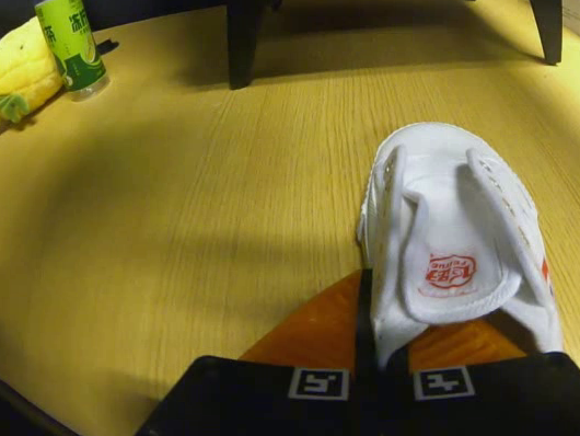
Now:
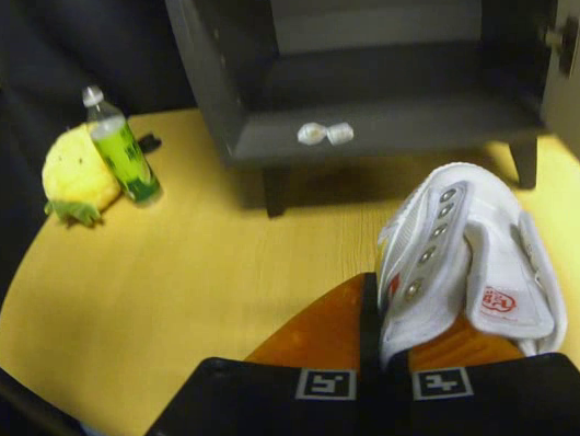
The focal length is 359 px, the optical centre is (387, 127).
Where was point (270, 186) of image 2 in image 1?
[236, 44]
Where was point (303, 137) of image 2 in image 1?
out of view
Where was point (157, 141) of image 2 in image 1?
[113, 44]
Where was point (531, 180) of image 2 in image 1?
[555, 47]
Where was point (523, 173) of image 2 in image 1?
[546, 37]
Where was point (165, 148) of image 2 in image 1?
[121, 48]
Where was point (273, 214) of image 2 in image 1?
[236, 86]
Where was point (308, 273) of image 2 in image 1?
[275, 143]
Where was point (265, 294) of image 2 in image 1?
[211, 173]
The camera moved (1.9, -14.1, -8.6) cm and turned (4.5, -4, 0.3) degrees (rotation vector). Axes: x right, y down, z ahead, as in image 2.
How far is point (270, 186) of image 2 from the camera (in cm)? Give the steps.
In image 1: (236, 44)
Lens distortion: too large to triangulate
Depth ~ 40.0 cm
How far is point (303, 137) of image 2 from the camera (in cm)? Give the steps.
In image 1: out of view, so can't triangulate
Depth ~ 35.0 cm
